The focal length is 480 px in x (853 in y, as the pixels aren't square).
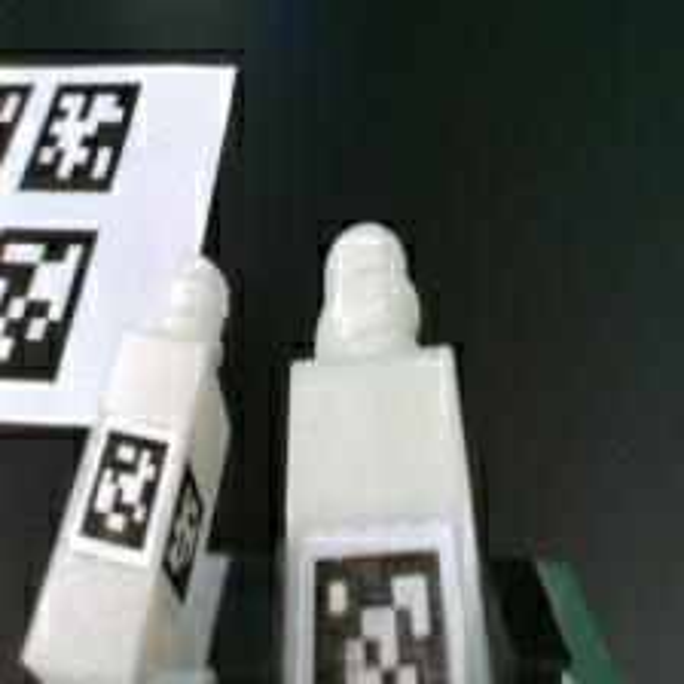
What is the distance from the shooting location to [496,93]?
0.24 meters

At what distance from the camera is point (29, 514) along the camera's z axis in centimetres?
17.2

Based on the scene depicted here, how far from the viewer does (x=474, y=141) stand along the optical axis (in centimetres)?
23.2

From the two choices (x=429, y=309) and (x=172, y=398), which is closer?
(x=172, y=398)

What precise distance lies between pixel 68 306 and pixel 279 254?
8.9 cm

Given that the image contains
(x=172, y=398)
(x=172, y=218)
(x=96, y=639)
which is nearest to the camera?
(x=96, y=639)

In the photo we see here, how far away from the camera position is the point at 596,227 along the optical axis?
0.685 ft

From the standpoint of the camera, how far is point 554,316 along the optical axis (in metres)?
0.19

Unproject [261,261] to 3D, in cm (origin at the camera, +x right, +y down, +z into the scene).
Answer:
(-3.8, -1.9, 21.0)

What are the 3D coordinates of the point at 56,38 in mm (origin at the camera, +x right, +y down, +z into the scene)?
(-167, -96, 277)

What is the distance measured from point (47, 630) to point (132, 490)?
2.8 cm

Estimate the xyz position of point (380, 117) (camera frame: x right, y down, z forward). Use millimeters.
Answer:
(17, -62, 242)

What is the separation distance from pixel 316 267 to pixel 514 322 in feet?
0.27

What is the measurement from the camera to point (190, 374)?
0.498 feet

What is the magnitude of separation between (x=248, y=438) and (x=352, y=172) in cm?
9.0

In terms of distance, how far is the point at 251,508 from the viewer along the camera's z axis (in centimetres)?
16.9

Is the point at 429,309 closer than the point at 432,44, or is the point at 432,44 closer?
the point at 429,309

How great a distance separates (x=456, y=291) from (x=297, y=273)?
67 millimetres

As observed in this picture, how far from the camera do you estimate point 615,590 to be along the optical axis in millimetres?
155

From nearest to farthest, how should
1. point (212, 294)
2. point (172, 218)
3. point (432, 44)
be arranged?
1. point (212, 294)
2. point (172, 218)
3. point (432, 44)

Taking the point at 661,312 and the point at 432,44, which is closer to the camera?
the point at 661,312

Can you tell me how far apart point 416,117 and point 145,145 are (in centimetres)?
13.5

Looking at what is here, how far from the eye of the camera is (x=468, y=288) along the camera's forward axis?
0.20 meters
